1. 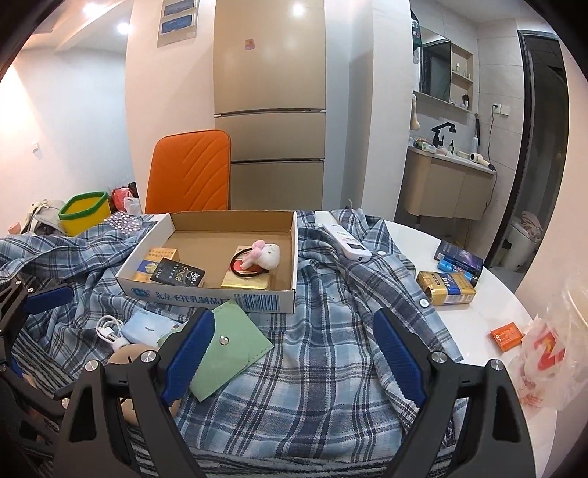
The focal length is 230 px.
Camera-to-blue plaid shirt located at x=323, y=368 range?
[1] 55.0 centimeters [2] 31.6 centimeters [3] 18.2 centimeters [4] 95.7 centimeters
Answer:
[3] 18.2 centimeters
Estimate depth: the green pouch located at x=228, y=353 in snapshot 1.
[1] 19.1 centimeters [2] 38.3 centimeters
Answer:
[1] 19.1 centimeters
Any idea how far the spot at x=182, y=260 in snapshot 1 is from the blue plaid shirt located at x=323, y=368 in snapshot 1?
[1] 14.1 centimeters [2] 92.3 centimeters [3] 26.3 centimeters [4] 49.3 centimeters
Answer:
[3] 26.3 centimeters
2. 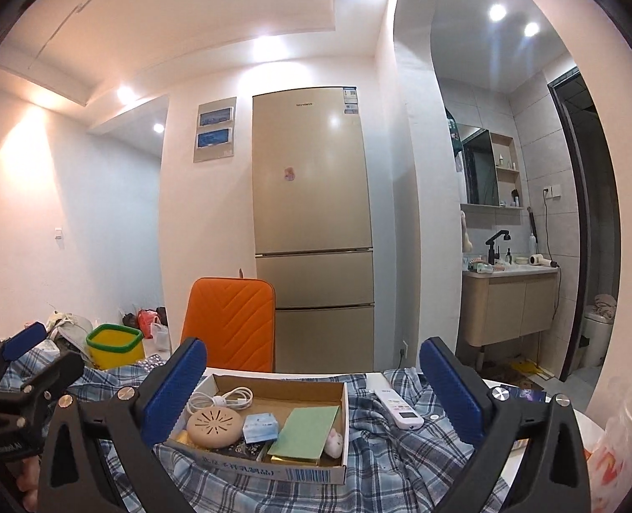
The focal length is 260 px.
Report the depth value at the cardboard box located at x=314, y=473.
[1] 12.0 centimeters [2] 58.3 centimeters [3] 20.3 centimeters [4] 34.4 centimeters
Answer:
[3] 20.3 centimeters
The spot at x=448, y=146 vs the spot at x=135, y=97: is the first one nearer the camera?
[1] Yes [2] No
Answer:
[1] Yes
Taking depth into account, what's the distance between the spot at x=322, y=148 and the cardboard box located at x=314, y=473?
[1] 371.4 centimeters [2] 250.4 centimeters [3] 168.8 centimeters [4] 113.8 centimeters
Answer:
[4] 113.8 centimeters
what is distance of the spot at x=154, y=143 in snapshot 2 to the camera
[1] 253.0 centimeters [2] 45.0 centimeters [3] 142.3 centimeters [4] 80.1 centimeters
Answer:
[1] 253.0 centimeters
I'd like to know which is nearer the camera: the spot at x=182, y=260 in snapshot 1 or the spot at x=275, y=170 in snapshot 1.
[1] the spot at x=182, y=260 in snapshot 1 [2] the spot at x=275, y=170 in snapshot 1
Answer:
[1] the spot at x=182, y=260 in snapshot 1
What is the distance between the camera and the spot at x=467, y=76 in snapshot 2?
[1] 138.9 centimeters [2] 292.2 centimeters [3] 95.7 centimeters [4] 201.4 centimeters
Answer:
[1] 138.9 centimeters
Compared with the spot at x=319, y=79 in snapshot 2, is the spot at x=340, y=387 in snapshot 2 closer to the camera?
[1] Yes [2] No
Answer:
[1] Yes
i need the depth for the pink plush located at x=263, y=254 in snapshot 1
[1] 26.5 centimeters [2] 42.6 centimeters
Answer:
[1] 26.5 centimeters
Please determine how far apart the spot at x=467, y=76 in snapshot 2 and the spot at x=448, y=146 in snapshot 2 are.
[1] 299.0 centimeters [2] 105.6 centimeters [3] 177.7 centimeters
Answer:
[2] 105.6 centimeters
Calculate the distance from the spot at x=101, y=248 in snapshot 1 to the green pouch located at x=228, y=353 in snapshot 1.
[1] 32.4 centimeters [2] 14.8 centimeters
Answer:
[1] 32.4 centimeters
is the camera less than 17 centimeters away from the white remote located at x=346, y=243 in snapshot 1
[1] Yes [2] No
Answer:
[2] No
